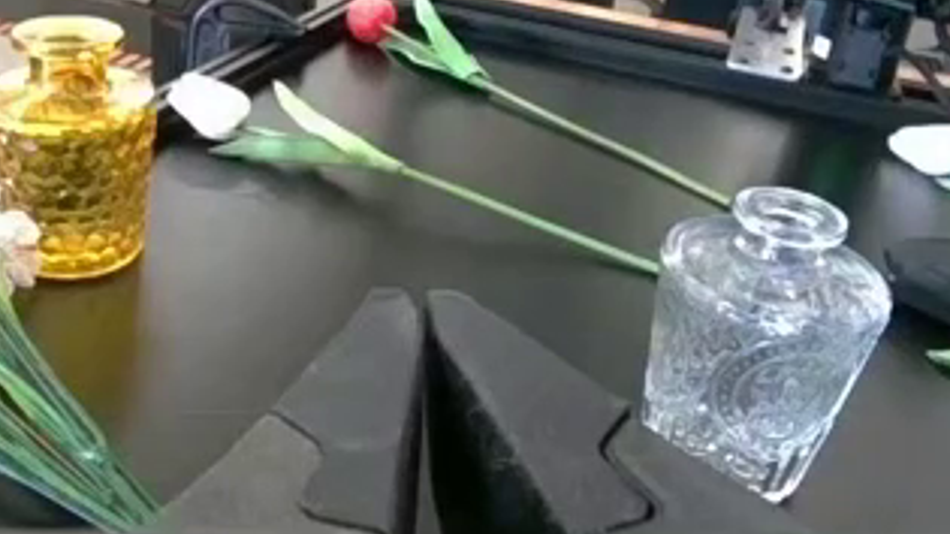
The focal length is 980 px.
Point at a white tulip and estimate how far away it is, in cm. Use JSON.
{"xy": [939, 149], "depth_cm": 59.1}
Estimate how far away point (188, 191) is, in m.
0.500
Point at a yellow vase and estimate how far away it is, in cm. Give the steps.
Location: (67, 116)
Edges: (54, 19), (90, 276)
Size in pixels = sqrt((90 - 54)^2 + (276 - 19)^2) = 260 px
Actual size: about 10.8 cm
Depth = focal length * actual size / size in pixels = 980 * 10.8 / 260 = 40.7 cm
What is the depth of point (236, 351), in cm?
38.0
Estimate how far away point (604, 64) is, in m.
0.735
